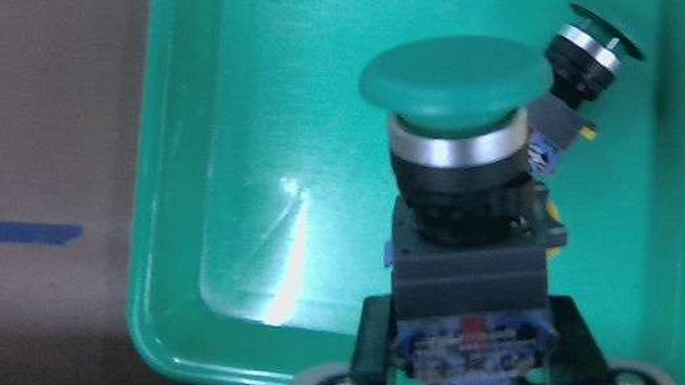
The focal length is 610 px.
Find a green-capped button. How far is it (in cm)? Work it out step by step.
Position in the image: (453, 86)
Opposite edges: (360, 86), (549, 86)
Span in pixels = 549 − 360 = 189 px
Real span ≈ 4.1 cm
Depth = focal length × real span ÷ span in pixels = 610 × 4.1 ÷ 189 = 13.2 cm
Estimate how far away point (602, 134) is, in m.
0.263
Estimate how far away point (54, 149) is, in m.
0.288
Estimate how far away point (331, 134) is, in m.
0.274
